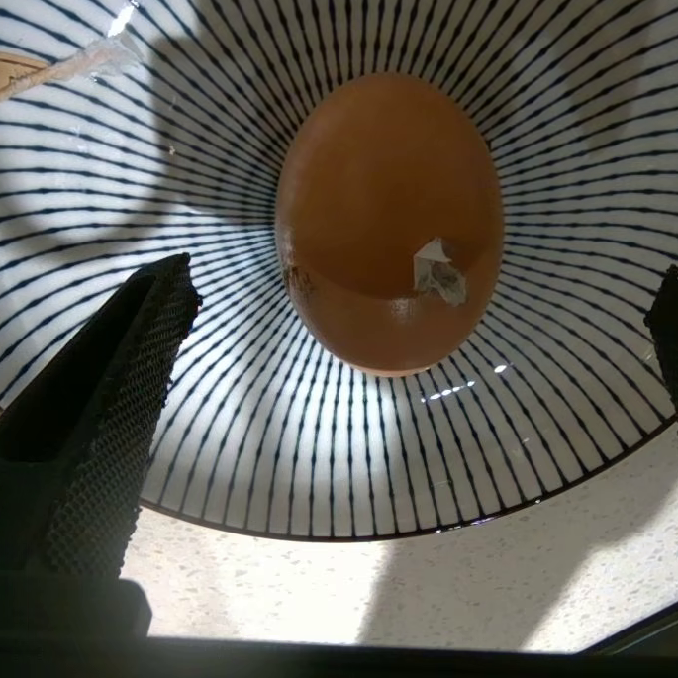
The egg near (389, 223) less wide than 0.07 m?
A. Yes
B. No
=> A. Yes
